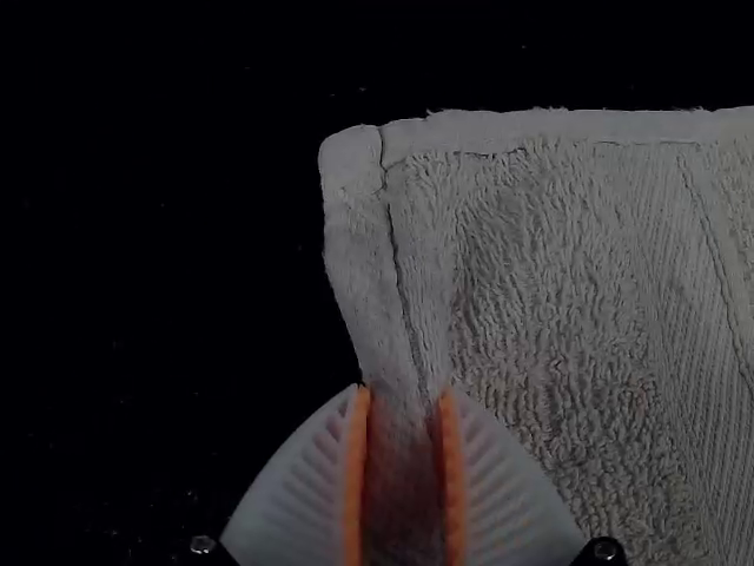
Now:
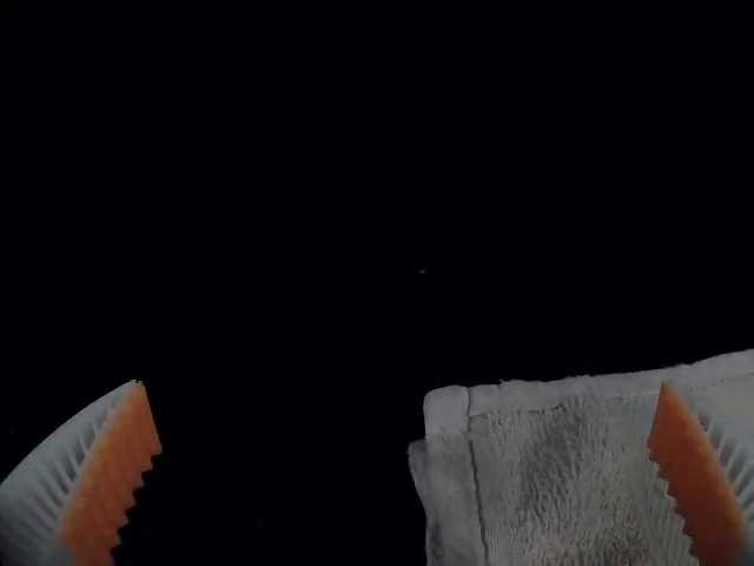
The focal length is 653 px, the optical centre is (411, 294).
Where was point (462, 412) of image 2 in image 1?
moved
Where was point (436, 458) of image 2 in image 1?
moved
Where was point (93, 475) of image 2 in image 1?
on the gripper
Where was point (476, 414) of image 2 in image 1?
moved
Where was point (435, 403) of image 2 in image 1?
moved
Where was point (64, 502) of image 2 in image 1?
on the gripper
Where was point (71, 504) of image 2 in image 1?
on the gripper
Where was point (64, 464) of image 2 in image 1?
on the gripper
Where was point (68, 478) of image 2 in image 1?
on the gripper
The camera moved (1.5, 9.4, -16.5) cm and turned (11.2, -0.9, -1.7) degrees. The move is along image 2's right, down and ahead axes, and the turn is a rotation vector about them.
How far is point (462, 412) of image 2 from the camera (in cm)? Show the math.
Match in image 1: it moved, so can't triangulate
Depth by eye ~ 17.1 cm
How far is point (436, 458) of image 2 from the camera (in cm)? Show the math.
Match in image 1: it moved, so can't triangulate
Depth by eye ~ 16.3 cm
